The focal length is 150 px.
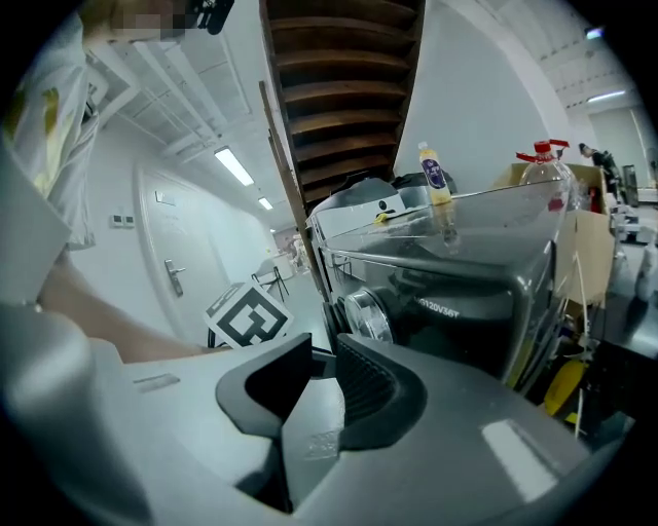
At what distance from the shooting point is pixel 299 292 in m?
2.60

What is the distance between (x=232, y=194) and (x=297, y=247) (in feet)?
6.16

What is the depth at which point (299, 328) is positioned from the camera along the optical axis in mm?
1574

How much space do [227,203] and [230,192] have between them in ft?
1.38

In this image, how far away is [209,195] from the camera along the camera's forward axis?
1976mm

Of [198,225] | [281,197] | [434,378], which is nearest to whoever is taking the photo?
[434,378]

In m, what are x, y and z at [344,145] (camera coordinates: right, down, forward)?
(0.165, -1.068, 1.253)

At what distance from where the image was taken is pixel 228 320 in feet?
0.40

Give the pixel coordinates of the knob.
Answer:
[366,312]

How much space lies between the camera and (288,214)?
388.7 cm

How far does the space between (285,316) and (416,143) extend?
68.59 inches

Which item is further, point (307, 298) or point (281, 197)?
point (281, 197)

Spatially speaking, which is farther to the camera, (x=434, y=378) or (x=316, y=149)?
(x=316, y=149)

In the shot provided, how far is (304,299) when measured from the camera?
7.362 ft

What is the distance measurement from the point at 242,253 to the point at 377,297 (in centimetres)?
300.5

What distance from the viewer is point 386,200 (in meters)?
0.75

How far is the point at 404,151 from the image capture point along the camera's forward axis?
133.1 centimetres

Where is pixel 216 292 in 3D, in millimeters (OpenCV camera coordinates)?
(-1323, 389, 1608)
